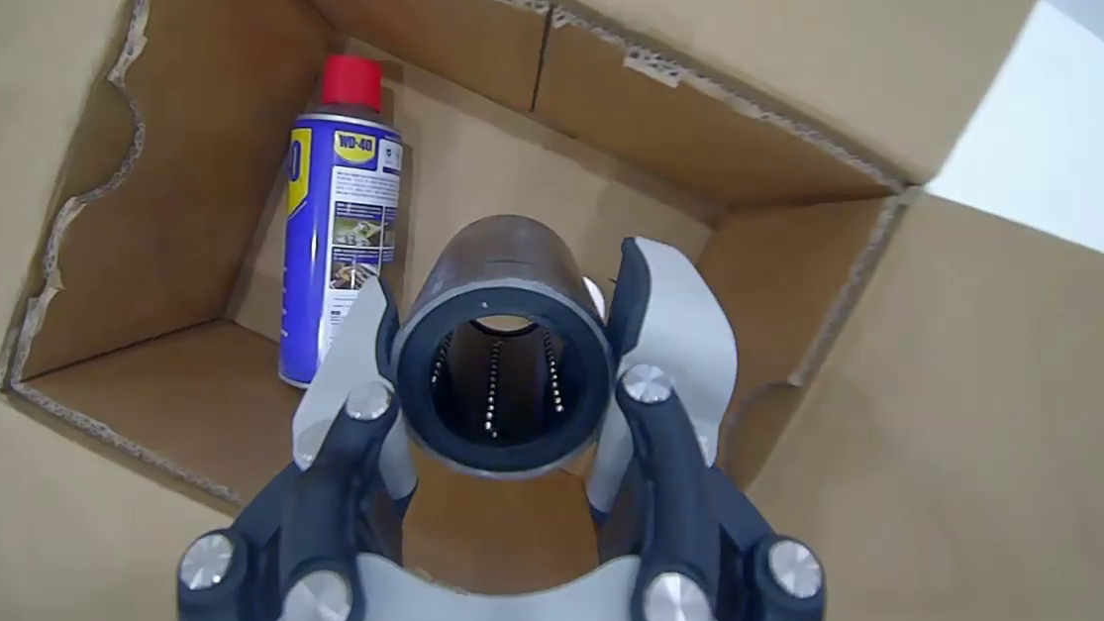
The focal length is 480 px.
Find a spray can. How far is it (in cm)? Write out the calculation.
Pixel: (342, 160)
Endpoints: (287, 218), (395, 225)
Apparent size = sqrt((395 - 287)^2 + (225 - 218)^2) = 108 px
True size ≈ 6.1 cm
Distance from the camera = focal length * true size / apparent size = 480 * 6.1 / 108 = 27.1 cm
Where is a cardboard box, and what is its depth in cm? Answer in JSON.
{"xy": [712, 16], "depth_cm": 16.4}
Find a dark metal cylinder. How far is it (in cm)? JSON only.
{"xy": [500, 350], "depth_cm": 14.4}
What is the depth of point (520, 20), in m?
0.187
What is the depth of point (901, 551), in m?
0.161
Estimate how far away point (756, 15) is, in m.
0.163
